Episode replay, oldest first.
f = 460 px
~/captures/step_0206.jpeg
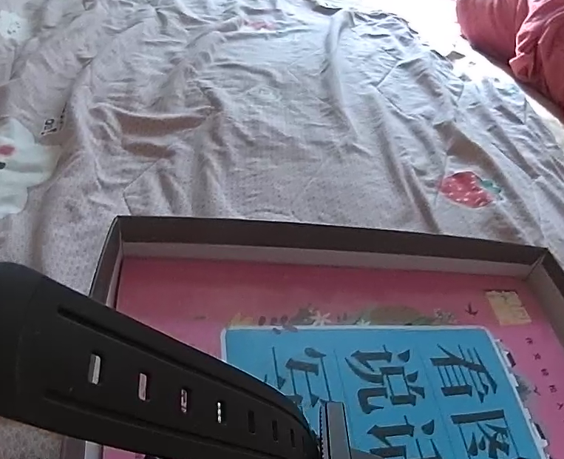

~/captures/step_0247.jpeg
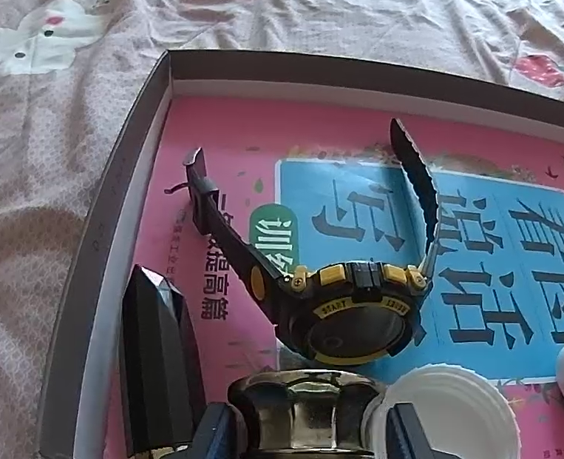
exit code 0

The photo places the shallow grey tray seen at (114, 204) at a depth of 0.17m.
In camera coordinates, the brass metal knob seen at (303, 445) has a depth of 0.10m.
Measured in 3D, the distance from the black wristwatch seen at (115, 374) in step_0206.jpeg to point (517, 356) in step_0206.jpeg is 0.27m.
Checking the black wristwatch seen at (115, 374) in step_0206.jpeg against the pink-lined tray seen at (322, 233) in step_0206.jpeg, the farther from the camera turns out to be the pink-lined tray.
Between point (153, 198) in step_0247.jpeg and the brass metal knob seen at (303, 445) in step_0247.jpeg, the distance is 0.13m.
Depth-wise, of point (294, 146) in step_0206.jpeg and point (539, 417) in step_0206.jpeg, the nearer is point (539, 417) in step_0206.jpeg.
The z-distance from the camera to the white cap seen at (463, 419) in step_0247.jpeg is 0.12m.
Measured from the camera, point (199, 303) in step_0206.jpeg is 0.24m away.
